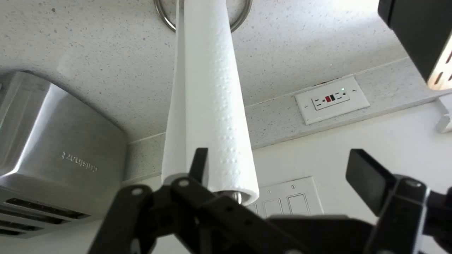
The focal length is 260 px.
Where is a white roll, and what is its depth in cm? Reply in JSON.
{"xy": [215, 120], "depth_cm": 22.2}
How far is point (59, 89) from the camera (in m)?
0.460
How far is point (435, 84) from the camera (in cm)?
29.2
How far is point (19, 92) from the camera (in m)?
0.409
